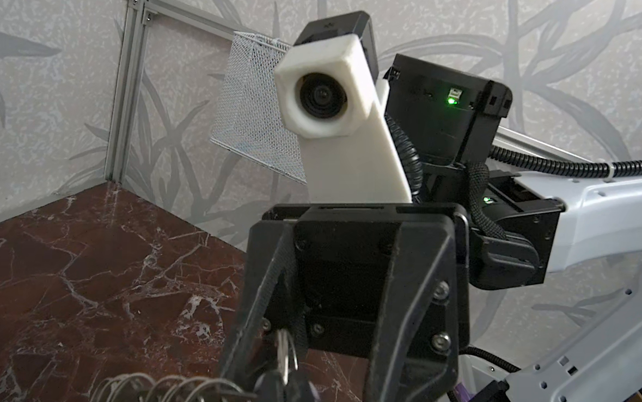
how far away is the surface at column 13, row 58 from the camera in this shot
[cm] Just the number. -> 50.4
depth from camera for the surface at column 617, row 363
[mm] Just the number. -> 372
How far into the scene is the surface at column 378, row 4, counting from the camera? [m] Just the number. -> 0.614
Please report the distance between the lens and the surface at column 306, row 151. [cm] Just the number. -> 17.4
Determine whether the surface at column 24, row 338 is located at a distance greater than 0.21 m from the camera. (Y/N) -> Y
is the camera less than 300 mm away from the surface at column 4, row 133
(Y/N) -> N
